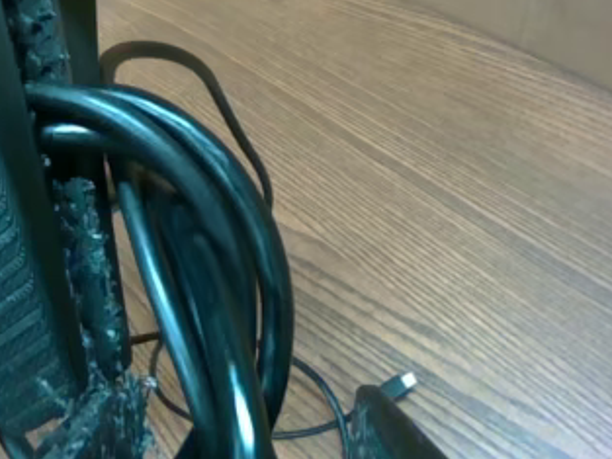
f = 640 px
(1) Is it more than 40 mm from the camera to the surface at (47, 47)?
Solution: yes
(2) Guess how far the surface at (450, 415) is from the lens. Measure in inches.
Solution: 15.6
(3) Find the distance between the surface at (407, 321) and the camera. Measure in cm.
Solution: 43.2
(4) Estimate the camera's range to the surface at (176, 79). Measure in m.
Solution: 0.587
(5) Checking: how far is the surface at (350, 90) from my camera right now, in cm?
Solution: 55.4
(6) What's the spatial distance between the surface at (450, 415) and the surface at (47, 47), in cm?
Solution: 36.0
